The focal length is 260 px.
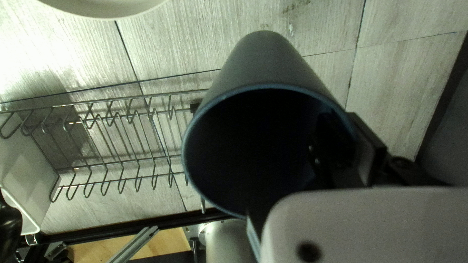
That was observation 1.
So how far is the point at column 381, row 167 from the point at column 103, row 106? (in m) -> approximately 0.366 m
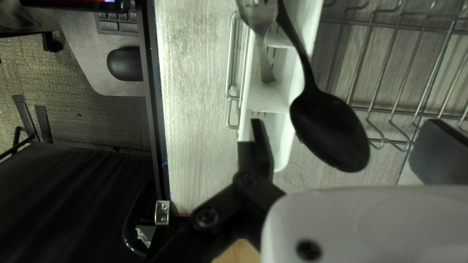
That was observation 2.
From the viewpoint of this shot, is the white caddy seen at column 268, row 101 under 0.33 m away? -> yes
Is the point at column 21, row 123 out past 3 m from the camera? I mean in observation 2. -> no
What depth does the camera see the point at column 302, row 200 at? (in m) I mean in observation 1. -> approximately 0.081 m
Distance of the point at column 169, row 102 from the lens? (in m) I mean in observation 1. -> approximately 0.387 m
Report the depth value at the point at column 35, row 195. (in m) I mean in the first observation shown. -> approximately 0.373 m
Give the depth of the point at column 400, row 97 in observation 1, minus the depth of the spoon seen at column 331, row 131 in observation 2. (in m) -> 0.277 m
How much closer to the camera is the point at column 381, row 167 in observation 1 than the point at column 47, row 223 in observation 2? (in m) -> 0.757 m
